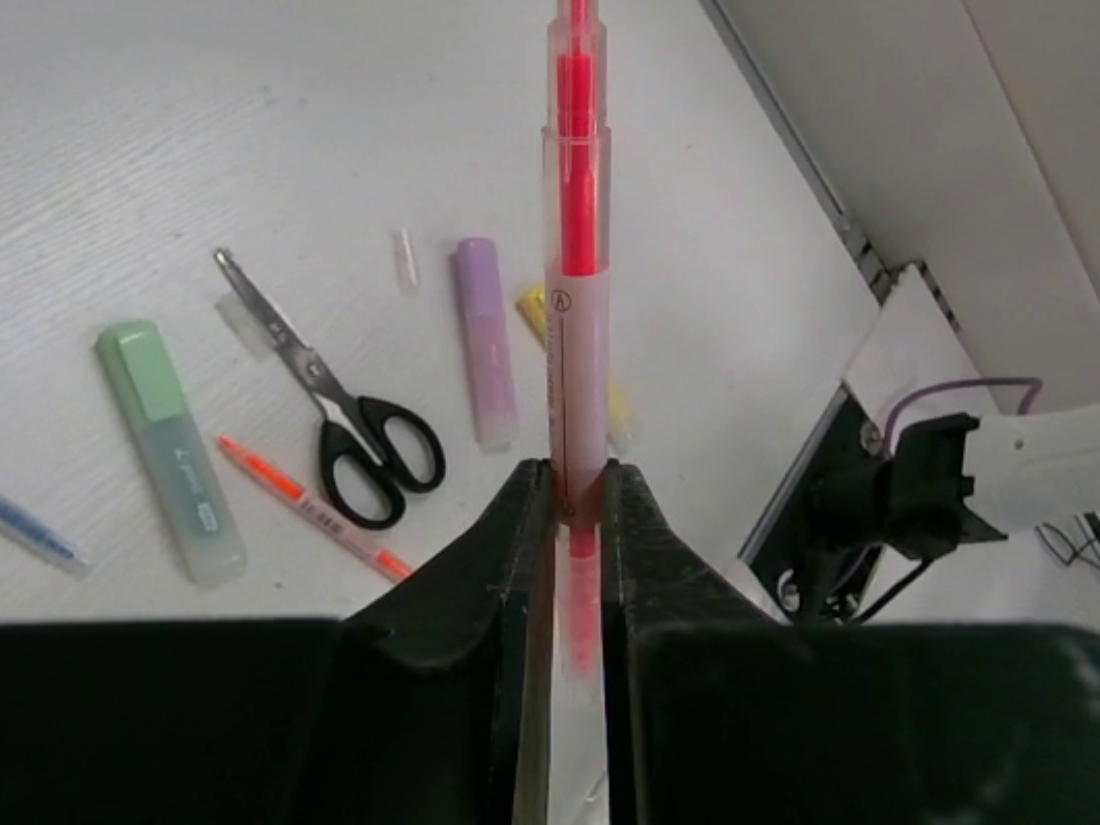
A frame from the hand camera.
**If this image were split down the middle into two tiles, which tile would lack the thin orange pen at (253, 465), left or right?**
right

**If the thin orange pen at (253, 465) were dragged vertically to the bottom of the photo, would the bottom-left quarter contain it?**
yes

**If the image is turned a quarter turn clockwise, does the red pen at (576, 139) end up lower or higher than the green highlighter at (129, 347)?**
lower

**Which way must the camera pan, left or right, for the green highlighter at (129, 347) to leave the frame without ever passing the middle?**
right

